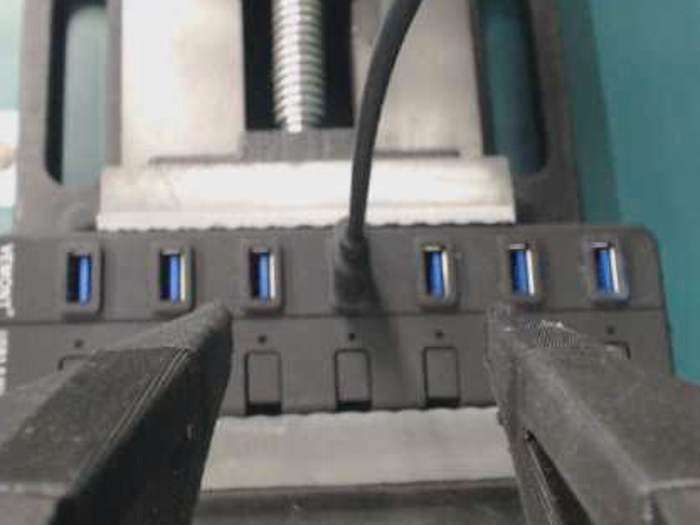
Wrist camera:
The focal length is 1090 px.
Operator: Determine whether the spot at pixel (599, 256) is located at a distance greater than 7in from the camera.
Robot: Yes
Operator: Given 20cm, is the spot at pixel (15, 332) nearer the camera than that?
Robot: No
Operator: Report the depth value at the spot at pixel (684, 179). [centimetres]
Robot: Around 34.0cm.
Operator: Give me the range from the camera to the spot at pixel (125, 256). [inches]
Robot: Close to 10.3in.
